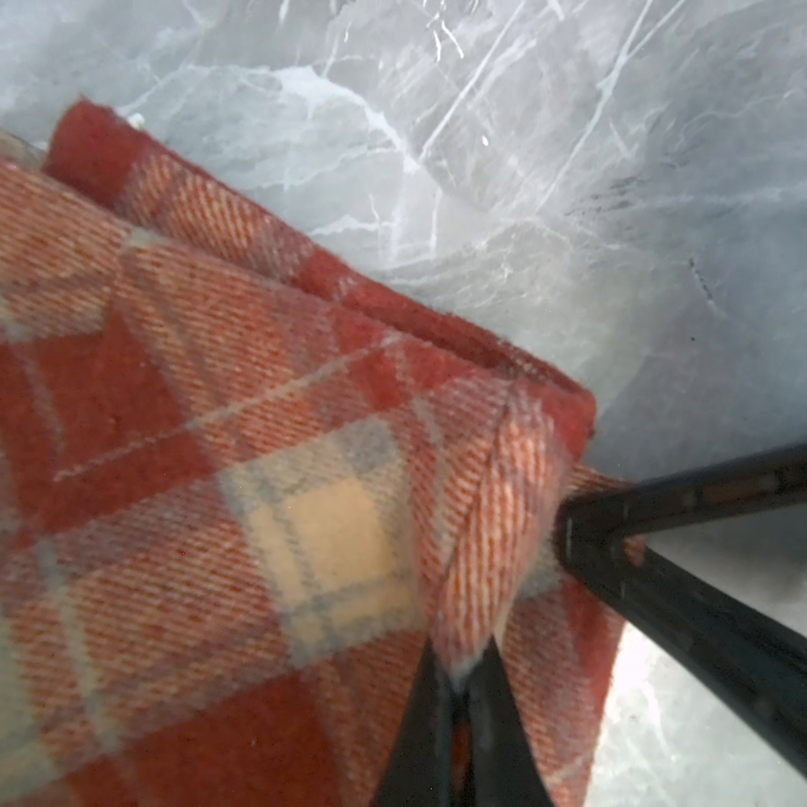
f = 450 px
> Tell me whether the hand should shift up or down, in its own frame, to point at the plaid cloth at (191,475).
Move up.
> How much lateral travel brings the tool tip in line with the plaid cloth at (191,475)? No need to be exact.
6cm to the left, roughly.
